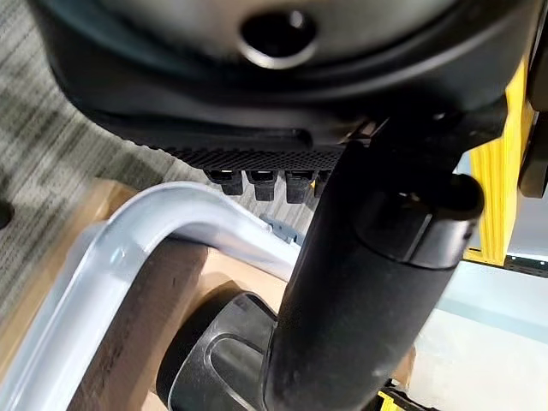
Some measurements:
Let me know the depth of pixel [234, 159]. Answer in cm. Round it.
That's 9 cm.

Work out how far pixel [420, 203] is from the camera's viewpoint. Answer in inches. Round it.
Roughly 2 in from the viewpoint.

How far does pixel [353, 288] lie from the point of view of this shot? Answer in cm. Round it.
Its depth is about 6 cm.

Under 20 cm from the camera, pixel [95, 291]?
yes

